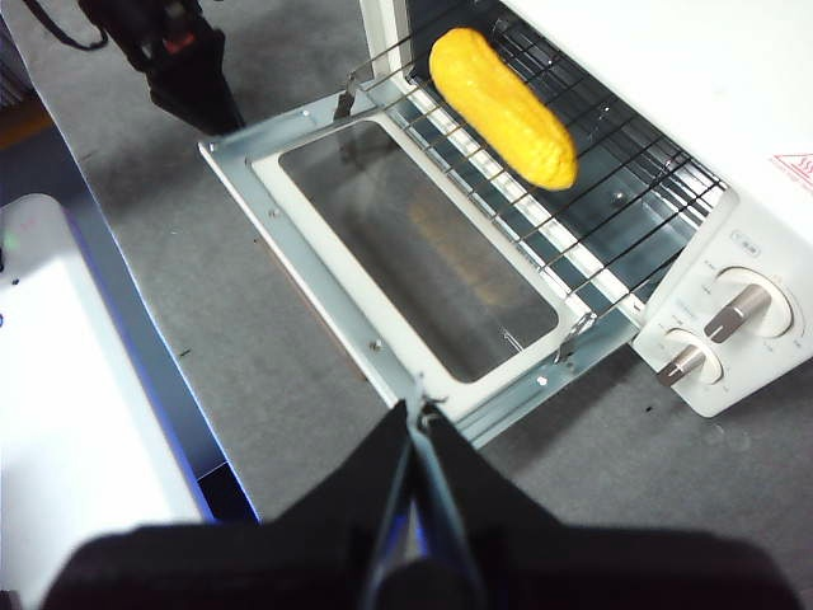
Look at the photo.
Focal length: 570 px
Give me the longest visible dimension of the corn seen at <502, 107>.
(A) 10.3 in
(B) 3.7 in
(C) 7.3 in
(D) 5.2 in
(D)
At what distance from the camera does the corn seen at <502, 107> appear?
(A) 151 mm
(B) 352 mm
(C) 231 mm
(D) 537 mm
(B)
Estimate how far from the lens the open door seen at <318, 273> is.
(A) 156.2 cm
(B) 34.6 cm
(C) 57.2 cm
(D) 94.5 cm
(B)
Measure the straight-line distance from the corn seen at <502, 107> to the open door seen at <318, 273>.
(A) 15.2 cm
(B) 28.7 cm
(A)
